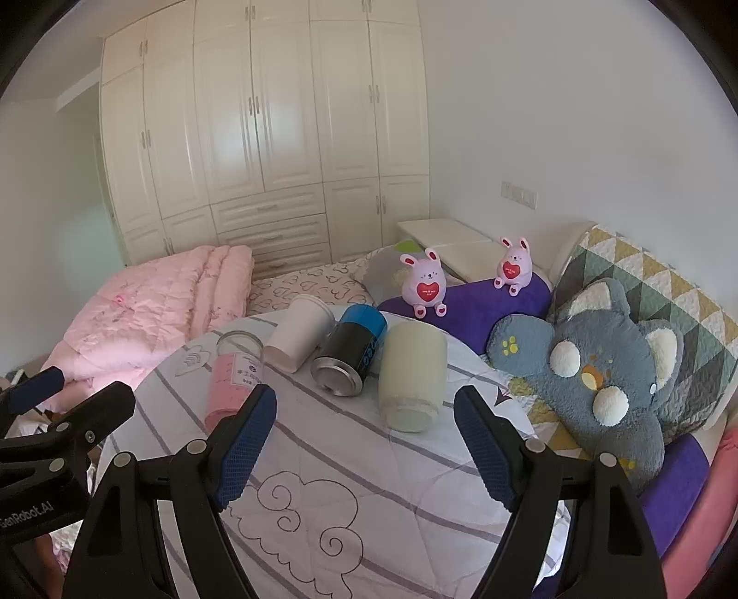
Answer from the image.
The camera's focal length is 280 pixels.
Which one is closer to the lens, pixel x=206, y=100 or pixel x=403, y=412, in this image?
Pixel x=403, y=412
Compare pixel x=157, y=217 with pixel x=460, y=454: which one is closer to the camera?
Pixel x=460, y=454
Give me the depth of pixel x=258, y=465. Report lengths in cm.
About 25.1 centimeters
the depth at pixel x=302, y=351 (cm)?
About 35.4 centimeters
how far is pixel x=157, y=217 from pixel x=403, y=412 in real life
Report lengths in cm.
About 210.4 centimeters
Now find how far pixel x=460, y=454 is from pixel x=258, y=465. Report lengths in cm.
About 20.5 centimeters
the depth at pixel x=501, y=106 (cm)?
About 98.7 centimeters
